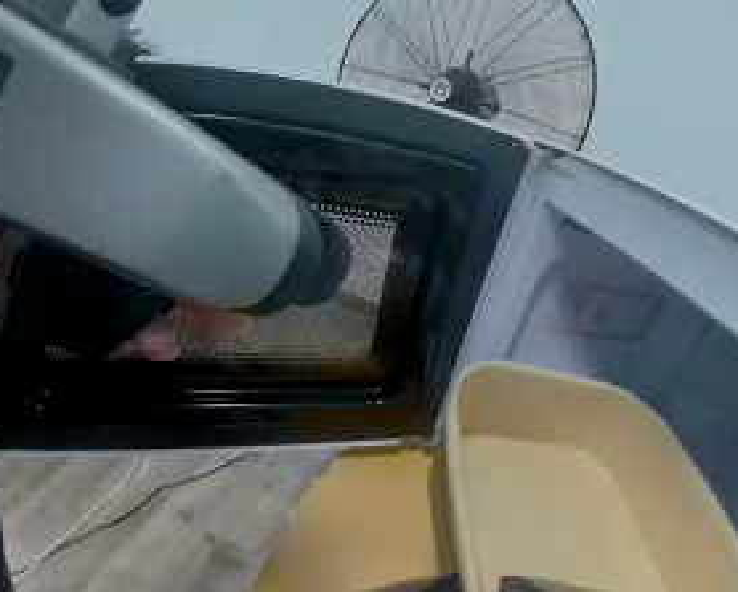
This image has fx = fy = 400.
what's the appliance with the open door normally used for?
It's a microwave, used for heating food.
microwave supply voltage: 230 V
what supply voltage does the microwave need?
230 V
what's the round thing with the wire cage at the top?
a fan
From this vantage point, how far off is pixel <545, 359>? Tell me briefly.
Maybe 30.9 centimeters.
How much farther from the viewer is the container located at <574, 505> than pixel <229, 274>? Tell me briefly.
That's about 6.0 centimeters.
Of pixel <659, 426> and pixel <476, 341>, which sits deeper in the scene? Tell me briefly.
Pixel <476, 341>, by depth.
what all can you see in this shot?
open microwave, tan container, fan, cables, grey device, fingers
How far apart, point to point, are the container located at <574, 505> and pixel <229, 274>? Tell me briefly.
Estimated: 15.0 centimeters.
